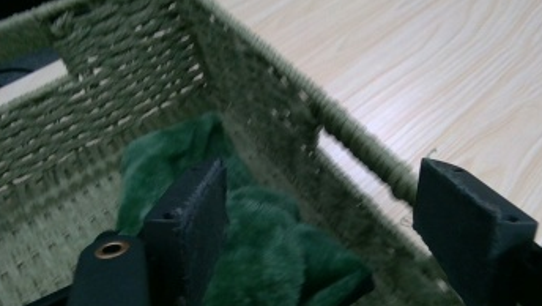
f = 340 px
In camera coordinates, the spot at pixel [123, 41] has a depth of 24.4 cm.
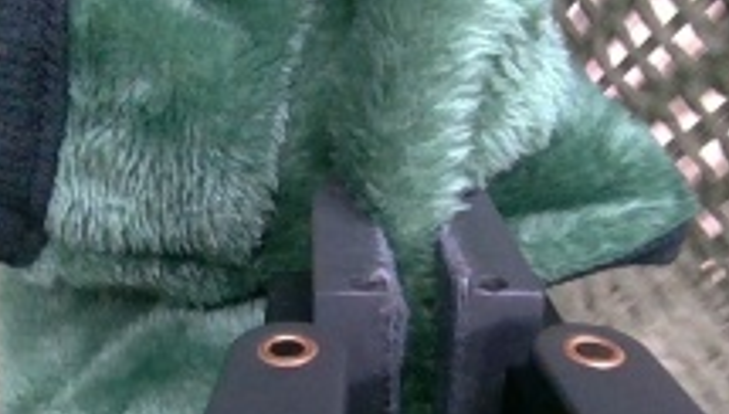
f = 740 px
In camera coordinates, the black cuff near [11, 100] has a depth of 9.6 cm.
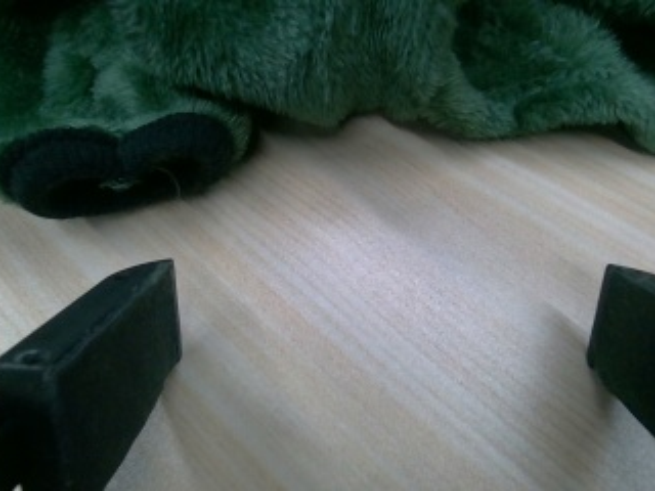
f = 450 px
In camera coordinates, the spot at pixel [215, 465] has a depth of 8.9 cm.
